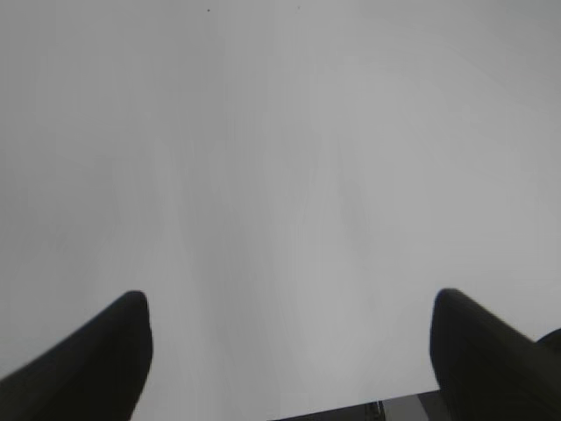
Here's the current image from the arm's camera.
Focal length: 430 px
Query: Where along the depth axis is the spot at pixel x=211, y=298, counting from the camera in millimeters?
Result: 300 millimeters
Query: Distance of the spot at pixel x=266, y=85 from the lens in millimeters?
Result: 294 millimeters
Query: Using depth, how far is the spot at pixel x=11, y=37 from the spot at pixel x=355, y=316 in millimeters?
Result: 316 millimeters
